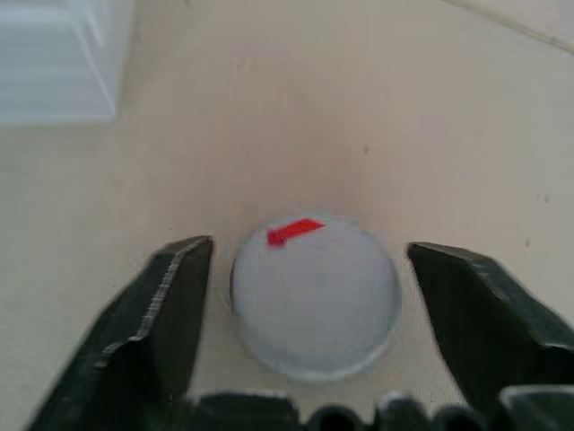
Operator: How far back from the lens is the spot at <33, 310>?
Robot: 10.8 cm
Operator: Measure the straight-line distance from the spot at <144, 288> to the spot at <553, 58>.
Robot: 25.2 cm
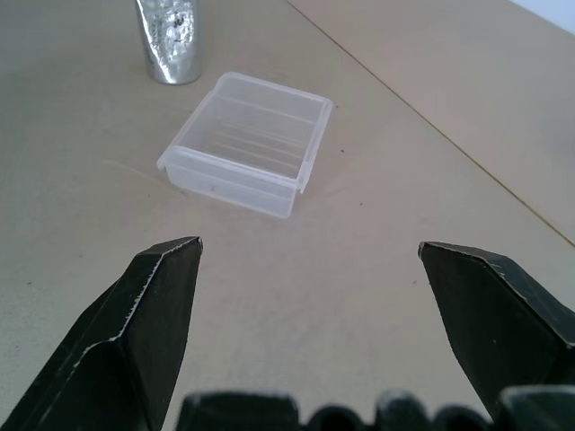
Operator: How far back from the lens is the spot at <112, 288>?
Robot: 6.8 cm
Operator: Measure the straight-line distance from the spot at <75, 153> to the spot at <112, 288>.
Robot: 25.5 cm
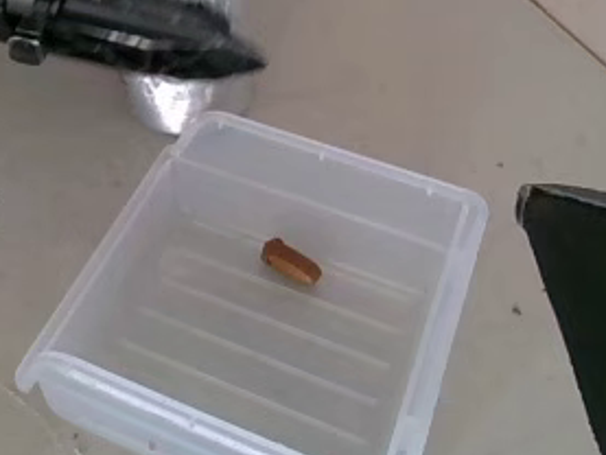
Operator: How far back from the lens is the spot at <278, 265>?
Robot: 29.3 cm
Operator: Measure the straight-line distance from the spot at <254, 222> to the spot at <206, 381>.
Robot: 6.2 cm
